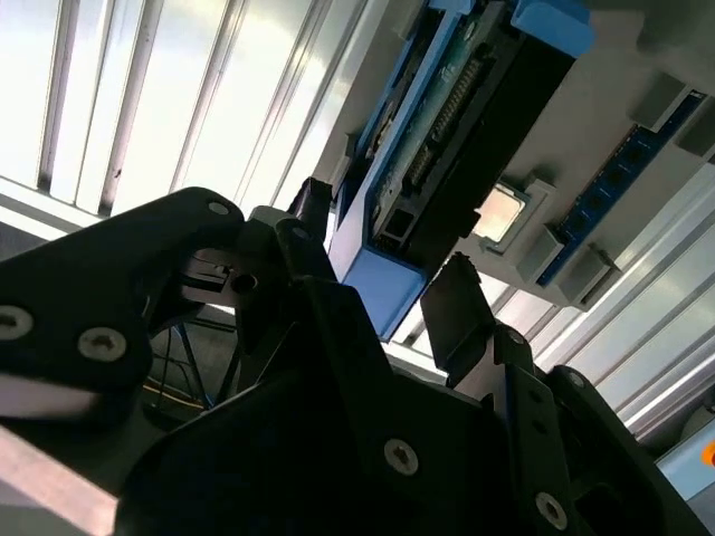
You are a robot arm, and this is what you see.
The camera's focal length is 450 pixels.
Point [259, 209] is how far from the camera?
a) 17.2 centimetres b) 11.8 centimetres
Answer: b)
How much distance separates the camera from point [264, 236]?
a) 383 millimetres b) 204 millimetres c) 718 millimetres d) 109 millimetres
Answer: d)
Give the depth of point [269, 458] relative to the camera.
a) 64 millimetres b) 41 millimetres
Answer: a)
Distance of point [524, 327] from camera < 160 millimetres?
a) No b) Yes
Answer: a)
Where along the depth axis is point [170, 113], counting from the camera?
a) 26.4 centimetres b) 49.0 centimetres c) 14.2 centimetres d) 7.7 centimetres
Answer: a)
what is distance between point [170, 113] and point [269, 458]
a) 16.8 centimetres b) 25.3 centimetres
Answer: b)
